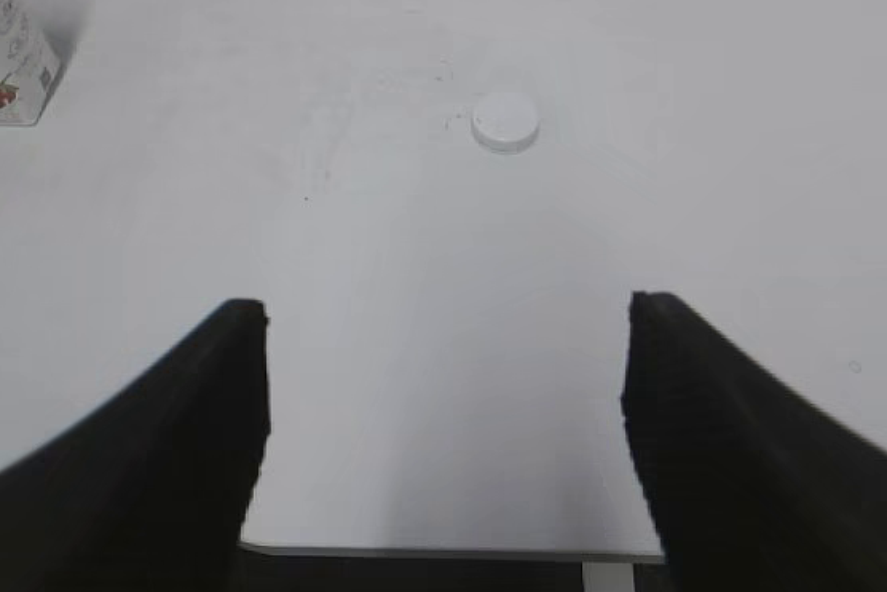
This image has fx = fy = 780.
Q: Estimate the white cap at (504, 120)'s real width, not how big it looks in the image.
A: Roughly 3.7 centimeters.
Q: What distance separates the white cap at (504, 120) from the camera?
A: Around 44.5 centimeters.
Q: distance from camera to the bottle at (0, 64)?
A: About 41.4 centimeters.
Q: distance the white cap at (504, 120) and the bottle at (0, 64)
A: Close to 26.9 centimeters.
